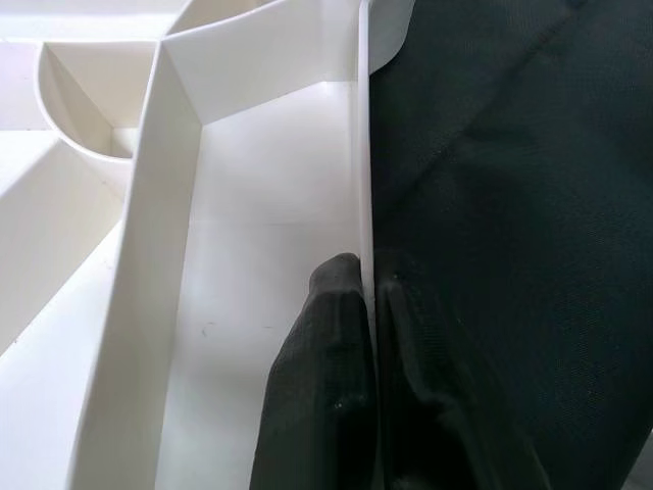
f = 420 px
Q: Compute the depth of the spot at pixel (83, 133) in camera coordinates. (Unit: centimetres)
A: ~14.8 centimetres
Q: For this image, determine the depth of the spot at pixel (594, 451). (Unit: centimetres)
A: ~10.8 centimetres
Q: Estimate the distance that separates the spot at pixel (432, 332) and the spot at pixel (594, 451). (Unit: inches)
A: ~3.2 inches
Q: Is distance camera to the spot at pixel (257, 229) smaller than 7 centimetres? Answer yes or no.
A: no
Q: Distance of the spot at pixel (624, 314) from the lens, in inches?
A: ~4.8 inches
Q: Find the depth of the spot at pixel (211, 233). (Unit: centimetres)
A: ~14.3 centimetres
